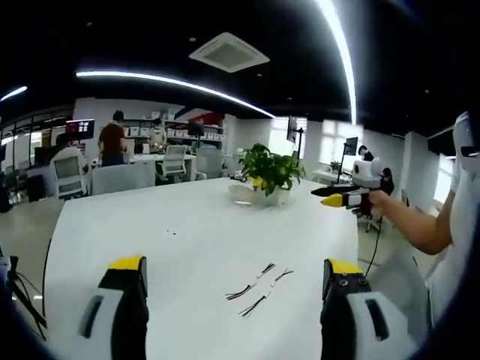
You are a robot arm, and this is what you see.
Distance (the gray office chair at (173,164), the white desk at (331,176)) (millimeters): 3272
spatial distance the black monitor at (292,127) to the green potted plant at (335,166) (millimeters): 2587
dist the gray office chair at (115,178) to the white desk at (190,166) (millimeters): 2394
